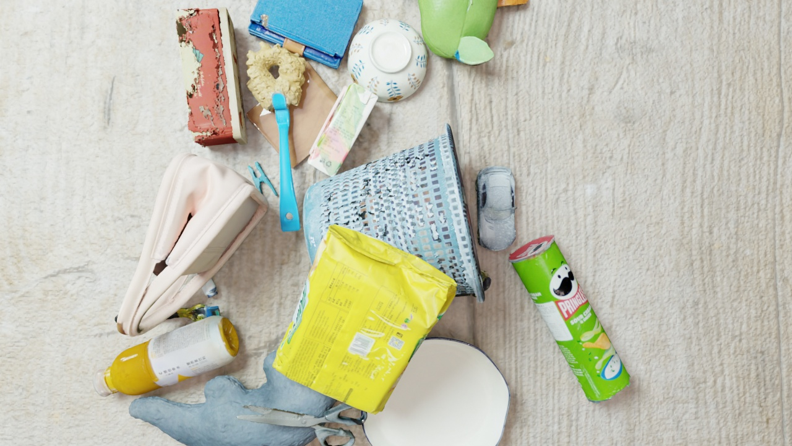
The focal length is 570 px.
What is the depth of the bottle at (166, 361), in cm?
75.7
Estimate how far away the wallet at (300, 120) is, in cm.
78.9
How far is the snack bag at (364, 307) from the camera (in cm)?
65.6
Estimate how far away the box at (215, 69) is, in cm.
74.1
